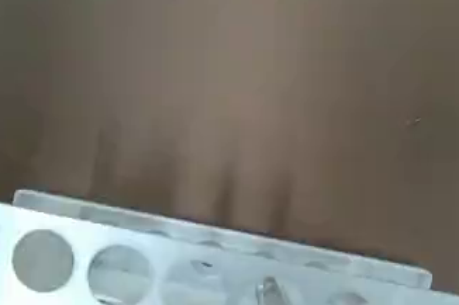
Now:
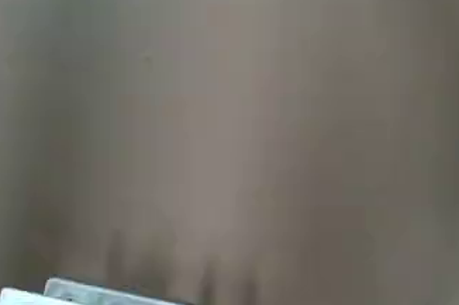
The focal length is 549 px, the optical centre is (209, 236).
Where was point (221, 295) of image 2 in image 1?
[242, 208]
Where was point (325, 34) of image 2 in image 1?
out of view
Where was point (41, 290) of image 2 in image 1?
[13, 206]
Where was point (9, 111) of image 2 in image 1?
out of view
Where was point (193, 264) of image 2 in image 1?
[205, 169]
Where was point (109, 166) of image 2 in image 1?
[91, 42]
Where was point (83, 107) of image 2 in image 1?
out of view
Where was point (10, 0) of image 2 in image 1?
out of view
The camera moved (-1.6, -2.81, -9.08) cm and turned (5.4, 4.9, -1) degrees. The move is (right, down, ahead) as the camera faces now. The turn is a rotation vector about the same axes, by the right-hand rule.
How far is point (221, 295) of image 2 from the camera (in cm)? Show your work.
Same point in image 1: (242, 208)
Lens distortion: small
With the camera's turn undone = (242, 208) rotated by (-5.4, -4.9, 1) degrees = (195, 260)
Parallax in y = 260 - 295 = -35 px
Pixels from centre = 260 - 236 = 24 px
Depth = (focal length * move down - pixels from centre * move ahead) / parallax = (549 * (-2.81) - 24 * (-9.08)) / (-35) = (-1542.69 - (-217.92)) / (-35) = -1324.77 / (-35) = 37.9 cm
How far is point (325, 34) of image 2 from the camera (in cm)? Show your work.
Same point in image 1: out of view, so can't triangulate
Depth by eye ≈ 38.9 cm
